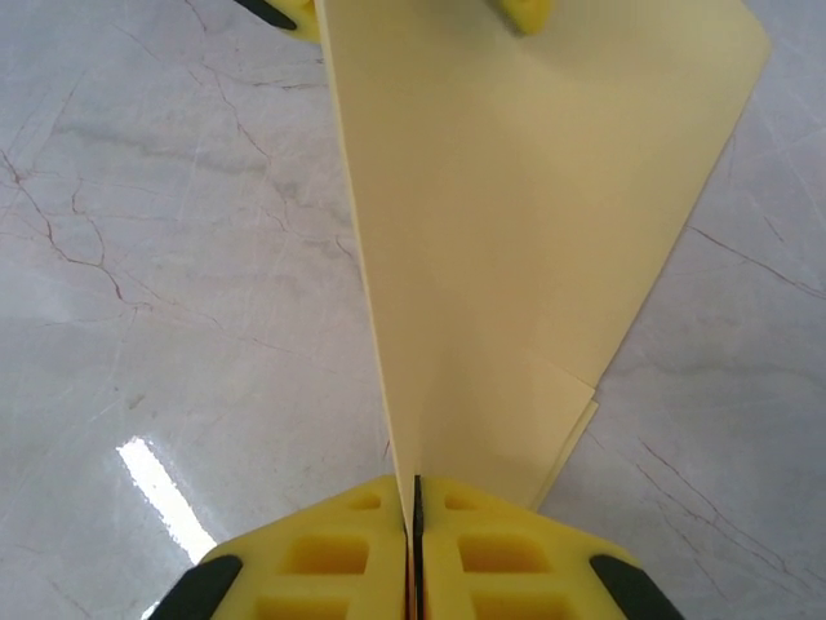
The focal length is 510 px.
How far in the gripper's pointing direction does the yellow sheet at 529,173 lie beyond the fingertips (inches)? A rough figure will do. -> 2
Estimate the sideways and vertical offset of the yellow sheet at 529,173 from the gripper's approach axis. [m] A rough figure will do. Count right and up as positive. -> (0.03, 0.05)
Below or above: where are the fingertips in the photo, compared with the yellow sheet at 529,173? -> below
